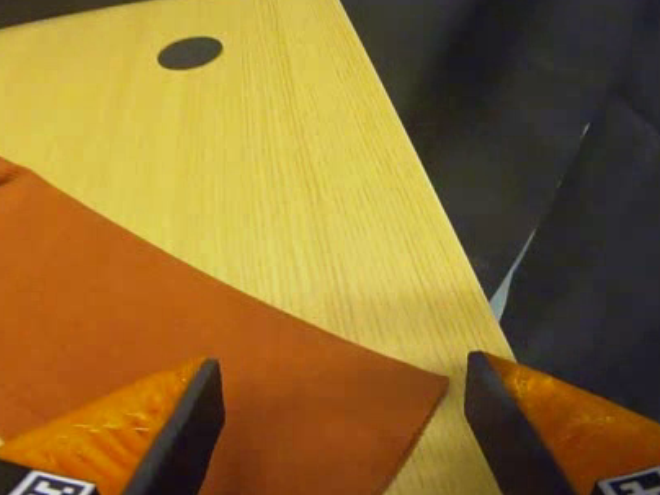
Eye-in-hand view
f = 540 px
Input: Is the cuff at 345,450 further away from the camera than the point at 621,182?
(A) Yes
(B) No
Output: B
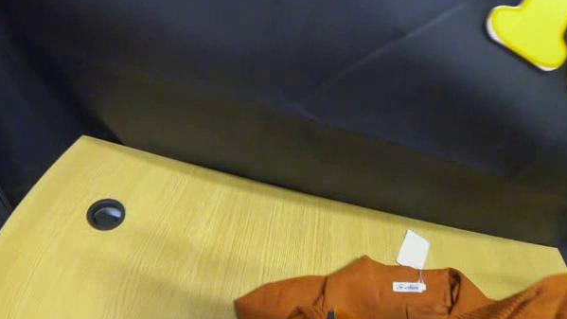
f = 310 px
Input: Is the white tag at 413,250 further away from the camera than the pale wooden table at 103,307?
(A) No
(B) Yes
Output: B
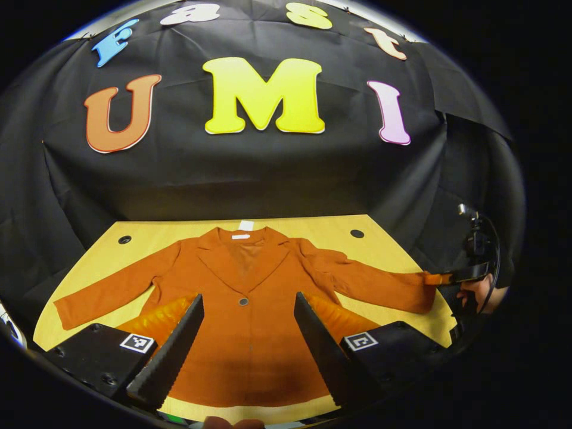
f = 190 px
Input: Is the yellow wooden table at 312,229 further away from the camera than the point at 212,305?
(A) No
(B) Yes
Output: B
